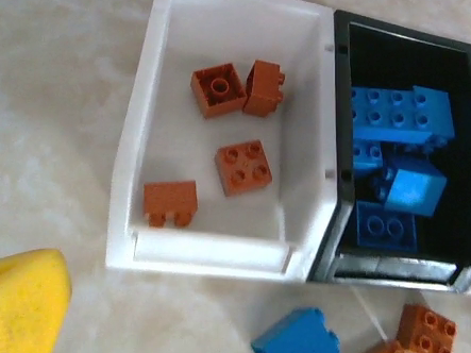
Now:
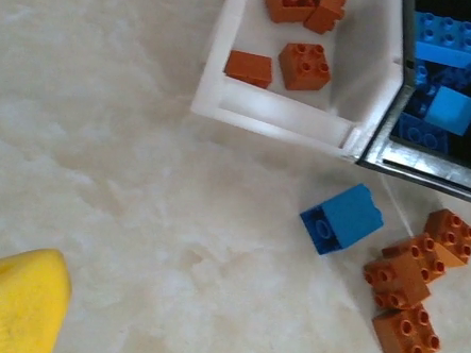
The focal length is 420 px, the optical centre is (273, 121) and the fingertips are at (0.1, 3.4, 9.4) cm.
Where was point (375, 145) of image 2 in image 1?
[322, 264]
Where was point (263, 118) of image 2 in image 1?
[188, 260]
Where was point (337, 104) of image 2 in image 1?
[284, 205]
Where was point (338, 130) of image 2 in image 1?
[277, 257]
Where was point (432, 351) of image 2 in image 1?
out of view
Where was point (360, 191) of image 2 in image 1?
[310, 320]
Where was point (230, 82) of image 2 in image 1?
[141, 234]
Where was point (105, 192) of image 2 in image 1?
out of view
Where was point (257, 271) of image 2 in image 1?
out of view
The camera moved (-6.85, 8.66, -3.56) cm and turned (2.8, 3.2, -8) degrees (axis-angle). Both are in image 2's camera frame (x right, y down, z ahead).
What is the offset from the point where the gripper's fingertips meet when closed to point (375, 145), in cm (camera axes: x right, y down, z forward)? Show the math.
Match in image 1: (322, 264)
Lens distortion: small
With the camera's turn undone = (322, 264) rotated by (-2.8, -3.2, 8) degrees = (277, 291)
Shift in y = 291 - 145 = 146 px
Pixels from centre = 291 - 121 = 170 px
Depth = (focal length * move down - pixels from centre * move ahead) / shift = (420 * 8.66 - 170 * (-3.56)) / 146 = (3637.2 - (-605.2)) / 146 = 4242.4 / 146 = 29.1 cm
Right of the camera = (x - centre x) * depth / focal length = (375 - 273) * 29.1 / 420 = 7.1 cm
Down from the camera = (y - centre y) * depth / focal length = (145 - 121) * 29.1 / 420 = 1.7 cm
Offset = (right, down, depth) - fingertips = (7.1, 1.7, 29.1) - (0.1, 3.4, 9.4) = (7.0, -1.7, 19.7) cm
If I closed now, would that point be between the fingertips? no
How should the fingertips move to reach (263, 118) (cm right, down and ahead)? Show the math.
Match in image 1: (188, 260)
Lens distortion: small
With the camera's turn undone = (188, 260) rotated by (-2.8, -3.2, 8) degrees = (141, 270)
Shift in y = 270 - 118 = 152 px
Pixels from centre = 270 - 121 = 149 px
Depth = (focal length * move down - pixels from centre * move ahead) / shift = (420 * 8.66 - 149 * (-3.56)) / 152 = (3637.2 - (-530.44)) / 152 = 4167.64 / 152 = 27.4 cm
Right of the camera = (x - centre x) * depth / focal length = (263 - 273) * 27.4 / 420 = -0.7 cm
Down from the camera = (y - centre y) * depth / focal length = (118 - 121) * 27.4 / 420 = -0.2 cm
Offset = (right, down, depth) - fingertips = (-0.7, -0.2, 27.4) - (0.1, 3.4, 9.4) = (-0.8, -3.6, 18.0) cm
If I closed now, would that point be between the fingertips? no
